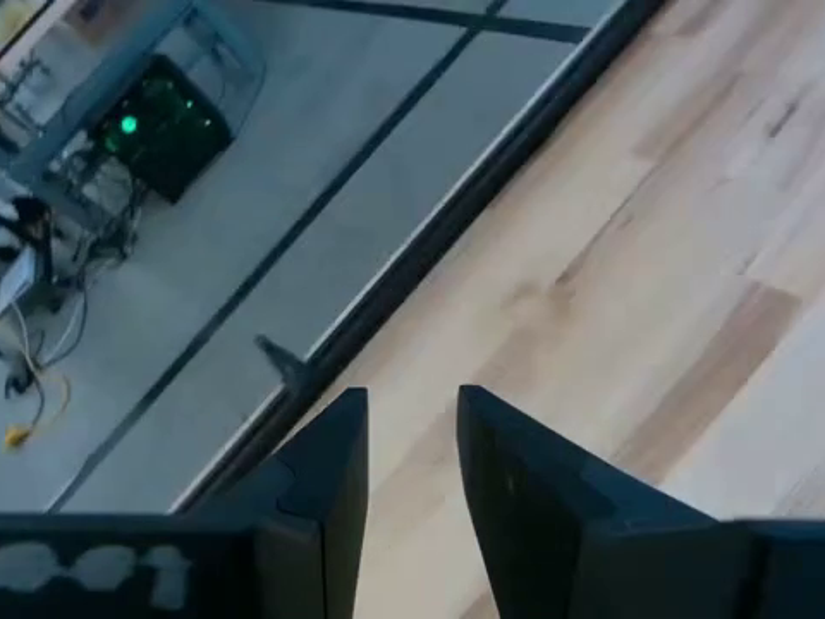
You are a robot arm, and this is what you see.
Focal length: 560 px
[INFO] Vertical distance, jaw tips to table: 24.3cm.
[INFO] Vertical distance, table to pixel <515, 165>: 0.0cm.
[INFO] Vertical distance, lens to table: 33.6cm.
